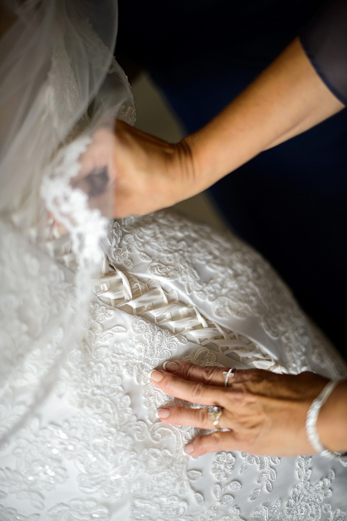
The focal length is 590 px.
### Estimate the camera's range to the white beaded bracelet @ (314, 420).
53.2 centimetres

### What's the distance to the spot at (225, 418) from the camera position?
55.0 centimetres

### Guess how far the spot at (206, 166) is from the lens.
60.1 centimetres

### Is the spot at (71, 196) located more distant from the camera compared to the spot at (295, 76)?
No

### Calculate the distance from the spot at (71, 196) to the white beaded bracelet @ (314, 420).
29.3 centimetres

